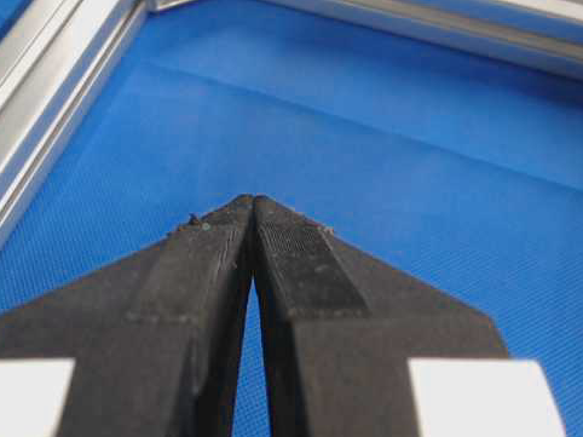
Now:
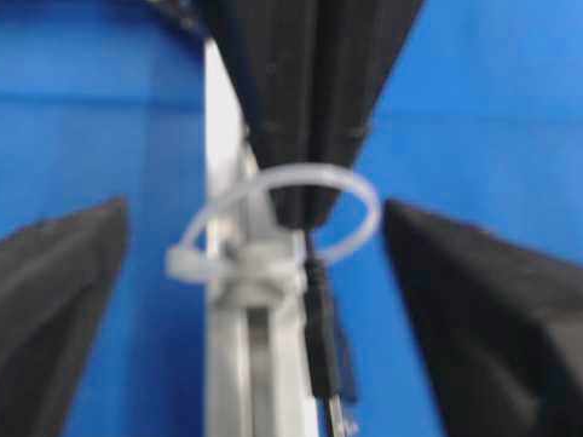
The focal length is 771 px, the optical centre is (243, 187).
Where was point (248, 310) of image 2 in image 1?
out of view
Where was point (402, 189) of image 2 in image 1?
out of view
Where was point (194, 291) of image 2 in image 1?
out of view
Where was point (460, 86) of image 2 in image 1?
out of view
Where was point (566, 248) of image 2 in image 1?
out of view
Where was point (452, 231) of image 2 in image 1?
on the gripper
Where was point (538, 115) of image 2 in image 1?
out of view
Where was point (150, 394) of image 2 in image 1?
out of view
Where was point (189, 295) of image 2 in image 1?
out of view
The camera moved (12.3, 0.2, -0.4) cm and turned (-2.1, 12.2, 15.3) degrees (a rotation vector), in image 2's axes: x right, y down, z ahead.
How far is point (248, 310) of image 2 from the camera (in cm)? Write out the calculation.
In image 1: out of view, so can't triangulate
Depth ≈ 22.7 cm
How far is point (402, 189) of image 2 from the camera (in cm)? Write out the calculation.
In image 1: out of view, so can't triangulate
Depth ≈ 28.9 cm
